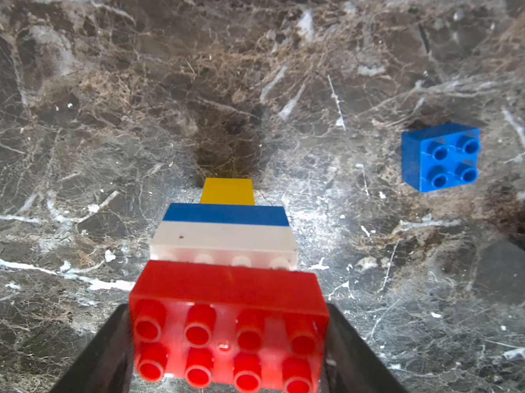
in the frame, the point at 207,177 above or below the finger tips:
above
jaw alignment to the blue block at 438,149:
right: 12.2 cm, up: 3.0 cm
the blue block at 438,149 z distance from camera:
15.1 cm
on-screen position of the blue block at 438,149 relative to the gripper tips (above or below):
above
